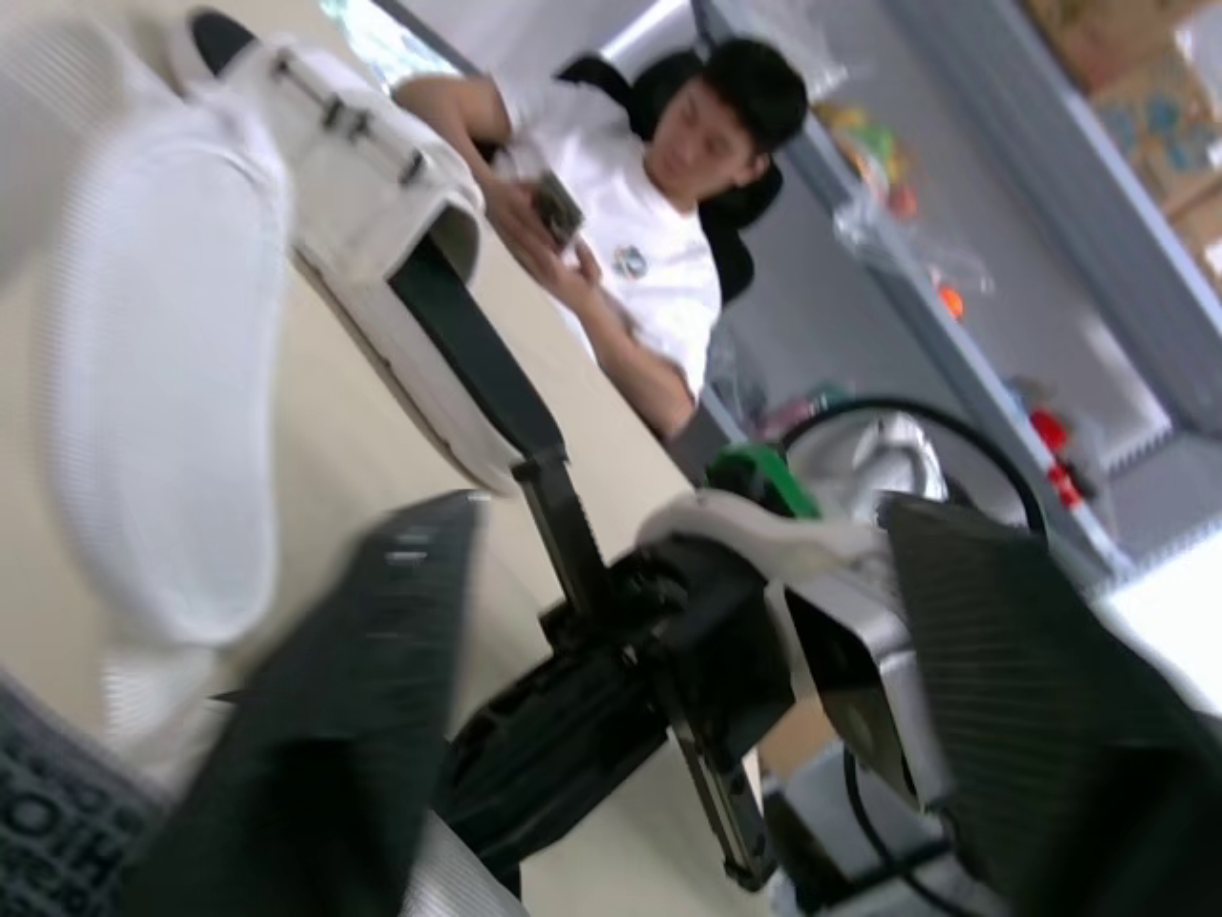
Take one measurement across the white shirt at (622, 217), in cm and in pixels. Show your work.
True size ≈ 47.5 cm
Edge pixels: (517, 89), (713, 326)
Size in the image = √((713 - 517)² + (326 - 89)²) = 308 px
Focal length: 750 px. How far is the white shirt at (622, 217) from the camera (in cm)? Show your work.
Distance = focal length × true size / size in the image = 750 × 47.5 / 308 = 115.7 cm
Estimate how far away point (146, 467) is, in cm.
10.5
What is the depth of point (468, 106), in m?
1.076
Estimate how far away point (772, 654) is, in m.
0.181
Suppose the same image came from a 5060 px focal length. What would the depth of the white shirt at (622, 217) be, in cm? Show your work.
Distance = focal length × true size / size in the image = 5060 × 47.5 / 308 = 780.4 cm
